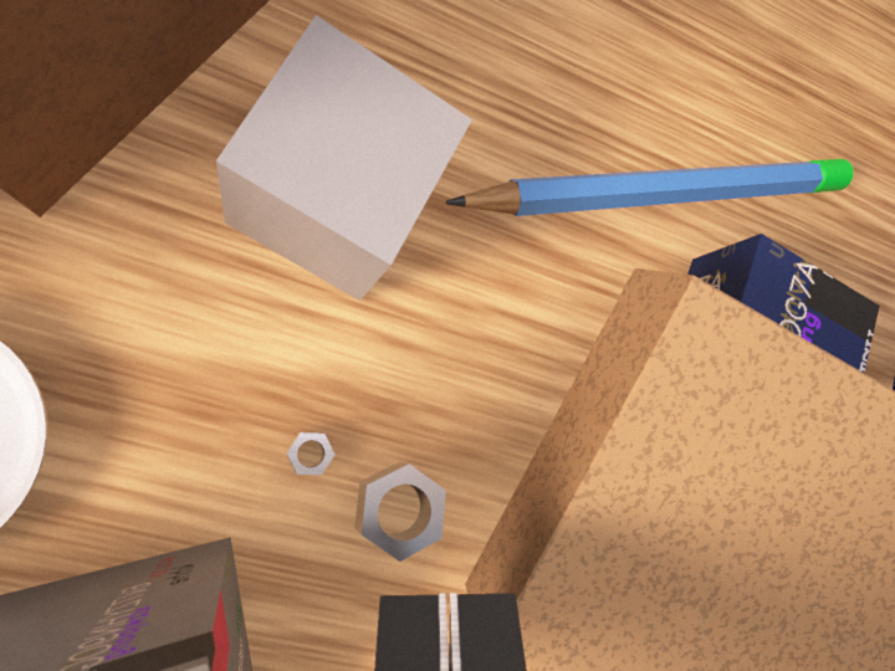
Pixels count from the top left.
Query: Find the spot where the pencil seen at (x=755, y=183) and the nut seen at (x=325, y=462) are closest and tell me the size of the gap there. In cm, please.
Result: 7
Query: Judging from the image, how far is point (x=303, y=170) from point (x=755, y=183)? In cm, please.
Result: 14
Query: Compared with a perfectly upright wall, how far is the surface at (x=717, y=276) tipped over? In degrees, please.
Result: 0
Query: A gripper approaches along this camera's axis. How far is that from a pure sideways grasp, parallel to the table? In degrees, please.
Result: 71
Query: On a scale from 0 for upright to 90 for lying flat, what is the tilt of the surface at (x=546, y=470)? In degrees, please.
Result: 0
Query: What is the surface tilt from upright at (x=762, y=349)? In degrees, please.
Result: 71
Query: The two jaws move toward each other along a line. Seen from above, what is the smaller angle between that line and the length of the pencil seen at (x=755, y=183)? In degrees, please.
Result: 10
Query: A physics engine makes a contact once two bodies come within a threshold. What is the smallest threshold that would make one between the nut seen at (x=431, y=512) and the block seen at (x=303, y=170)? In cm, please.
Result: 4
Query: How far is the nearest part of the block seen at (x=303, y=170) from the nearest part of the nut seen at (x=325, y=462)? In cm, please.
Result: 3
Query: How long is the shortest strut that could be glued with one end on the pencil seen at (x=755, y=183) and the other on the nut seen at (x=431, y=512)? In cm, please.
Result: 7
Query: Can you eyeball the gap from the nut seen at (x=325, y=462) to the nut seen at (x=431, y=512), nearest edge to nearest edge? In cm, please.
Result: 1
